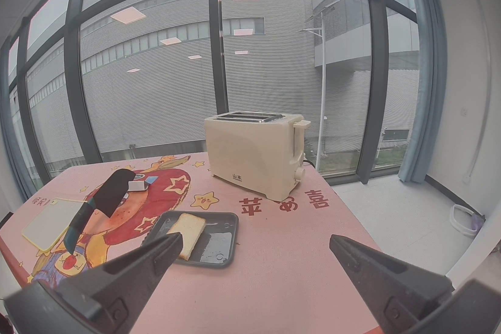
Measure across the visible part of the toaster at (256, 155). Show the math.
Real size ≈ 23.8 cm
Endpoints: (207, 152), (303, 158)
Apparent size = √((303 − 207)² + (158 − 152)²) = 96 px
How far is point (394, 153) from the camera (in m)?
1.630
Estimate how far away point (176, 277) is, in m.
0.180
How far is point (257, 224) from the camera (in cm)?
27.6
